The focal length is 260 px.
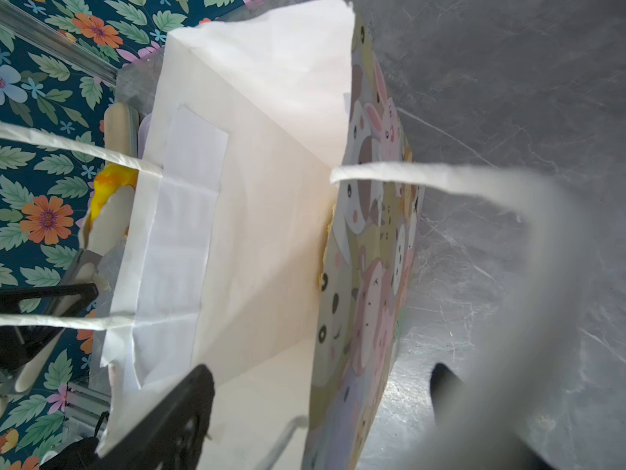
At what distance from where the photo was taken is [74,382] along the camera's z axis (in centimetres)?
64.4

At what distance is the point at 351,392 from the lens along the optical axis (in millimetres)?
125

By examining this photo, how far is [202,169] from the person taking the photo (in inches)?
6.72

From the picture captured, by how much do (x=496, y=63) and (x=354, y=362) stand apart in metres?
0.365

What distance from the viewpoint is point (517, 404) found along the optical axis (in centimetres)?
27.2

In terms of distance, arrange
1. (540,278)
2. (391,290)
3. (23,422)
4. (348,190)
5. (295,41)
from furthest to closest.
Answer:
(23,422), (540,278), (391,290), (295,41), (348,190)

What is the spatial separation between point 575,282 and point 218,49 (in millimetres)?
363

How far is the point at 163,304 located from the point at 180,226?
0.045m

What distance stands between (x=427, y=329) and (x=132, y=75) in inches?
32.41

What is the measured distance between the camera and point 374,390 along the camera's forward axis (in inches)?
7.04

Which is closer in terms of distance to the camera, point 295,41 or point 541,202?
point 295,41

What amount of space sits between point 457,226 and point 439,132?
0.368 feet

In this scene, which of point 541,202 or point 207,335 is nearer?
point 207,335

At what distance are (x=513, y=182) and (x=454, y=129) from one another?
0.089m

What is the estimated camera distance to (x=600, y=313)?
24.9cm

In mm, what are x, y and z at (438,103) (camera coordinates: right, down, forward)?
(159, -158, 328)

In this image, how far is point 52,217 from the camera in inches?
24.41

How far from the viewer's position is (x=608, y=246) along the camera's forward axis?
0.249 metres

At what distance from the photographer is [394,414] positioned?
32.3cm

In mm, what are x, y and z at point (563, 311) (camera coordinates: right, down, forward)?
(251, 72, 261)

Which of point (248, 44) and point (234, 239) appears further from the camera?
point (234, 239)

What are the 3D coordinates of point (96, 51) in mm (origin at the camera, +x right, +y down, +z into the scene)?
(-537, -424, 649)

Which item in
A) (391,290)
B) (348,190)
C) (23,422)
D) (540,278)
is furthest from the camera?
(23,422)
